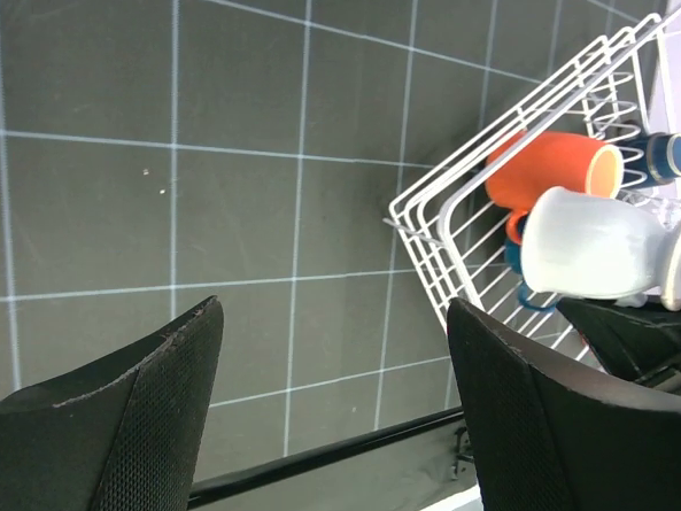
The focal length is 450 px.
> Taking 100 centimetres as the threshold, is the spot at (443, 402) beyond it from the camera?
no
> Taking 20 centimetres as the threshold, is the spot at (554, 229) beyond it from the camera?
yes
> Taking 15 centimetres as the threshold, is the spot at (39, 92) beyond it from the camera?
yes
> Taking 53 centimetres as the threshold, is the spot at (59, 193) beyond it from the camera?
no
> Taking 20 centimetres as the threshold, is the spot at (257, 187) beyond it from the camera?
yes
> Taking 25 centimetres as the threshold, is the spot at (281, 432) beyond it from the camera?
yes
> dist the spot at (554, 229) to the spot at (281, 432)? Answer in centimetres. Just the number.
30.3
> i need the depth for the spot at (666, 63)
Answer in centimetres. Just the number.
66.0
